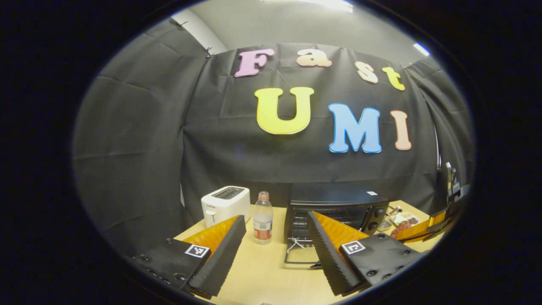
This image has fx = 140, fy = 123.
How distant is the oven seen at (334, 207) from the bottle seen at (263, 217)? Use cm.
22.2 centimetres

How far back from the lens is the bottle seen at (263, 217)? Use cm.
38.3 centimetres

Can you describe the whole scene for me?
A wide, round fisheye view shows a pale table with a few kitchen items on it, and two gripper fingers reach in from the lower edges. Behind the table hangs a dark curtain decorated with big colourful letters.

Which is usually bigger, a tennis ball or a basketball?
A basketball is much bigger than a tennis ball.

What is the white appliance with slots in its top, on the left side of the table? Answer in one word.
Toaster

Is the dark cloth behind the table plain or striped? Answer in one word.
Plain

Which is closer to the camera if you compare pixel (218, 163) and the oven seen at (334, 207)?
The oven seen at (334, 207)

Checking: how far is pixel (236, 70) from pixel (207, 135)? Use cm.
57.5 centimetres

